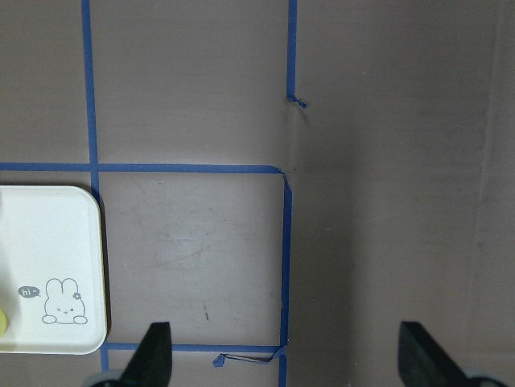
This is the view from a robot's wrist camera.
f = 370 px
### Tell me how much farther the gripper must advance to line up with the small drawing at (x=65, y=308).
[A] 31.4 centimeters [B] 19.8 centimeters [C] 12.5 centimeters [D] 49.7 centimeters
[A] 31.4 centimeters

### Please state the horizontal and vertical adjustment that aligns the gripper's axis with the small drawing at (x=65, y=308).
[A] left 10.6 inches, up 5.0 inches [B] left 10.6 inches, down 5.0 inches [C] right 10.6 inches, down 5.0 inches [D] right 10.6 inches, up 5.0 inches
[B] left 10.6 inches, down 5.0 inches

